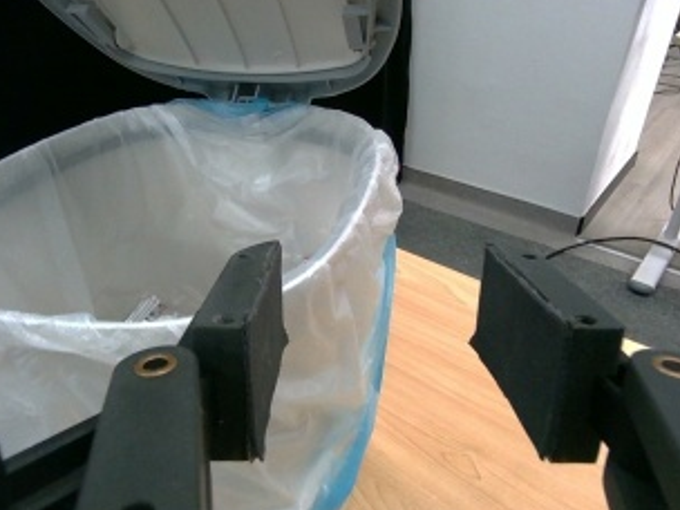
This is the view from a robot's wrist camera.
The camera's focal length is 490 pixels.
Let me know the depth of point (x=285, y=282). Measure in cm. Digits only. 15.6
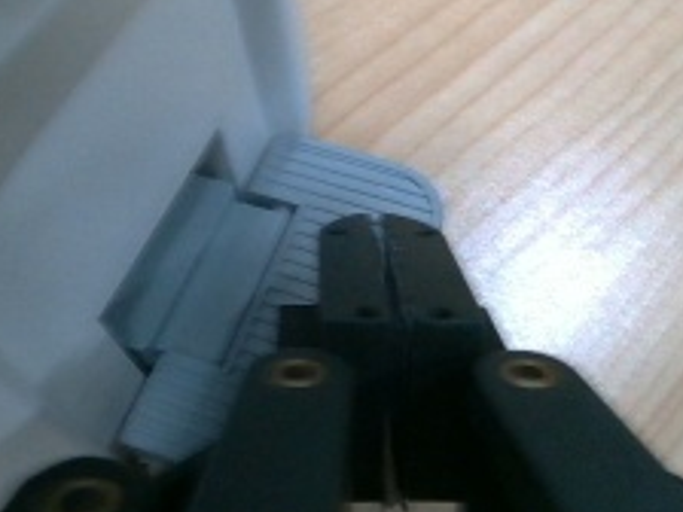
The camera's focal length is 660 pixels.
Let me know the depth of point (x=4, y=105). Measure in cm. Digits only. 6.7
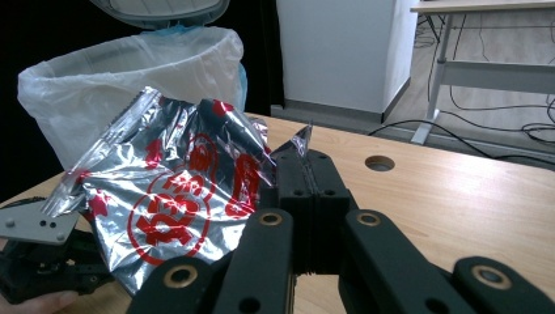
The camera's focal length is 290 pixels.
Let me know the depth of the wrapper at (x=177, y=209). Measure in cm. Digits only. 12.5
